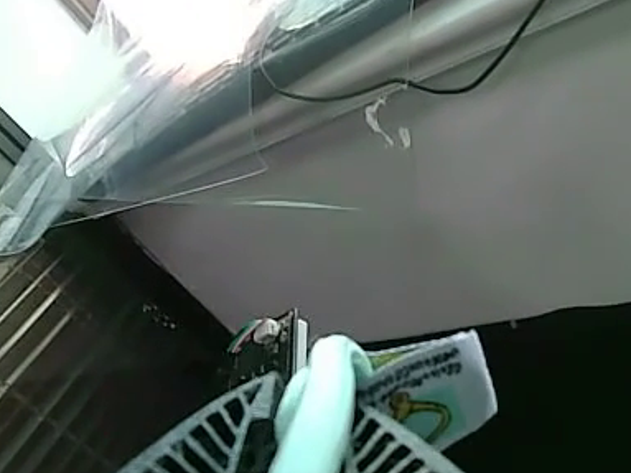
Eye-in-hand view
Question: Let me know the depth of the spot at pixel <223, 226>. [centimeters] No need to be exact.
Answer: Somewhere near 68 centimeters.

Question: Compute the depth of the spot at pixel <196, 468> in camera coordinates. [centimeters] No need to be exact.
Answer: I'd say 11 centimeters.

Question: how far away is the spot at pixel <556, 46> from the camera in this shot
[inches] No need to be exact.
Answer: Depth: 16 inches.

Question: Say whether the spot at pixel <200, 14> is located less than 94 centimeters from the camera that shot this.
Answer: Yes

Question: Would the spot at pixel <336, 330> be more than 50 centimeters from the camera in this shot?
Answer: Yes

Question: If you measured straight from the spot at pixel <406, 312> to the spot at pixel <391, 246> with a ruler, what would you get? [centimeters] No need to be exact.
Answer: It's about 9 centimeters.

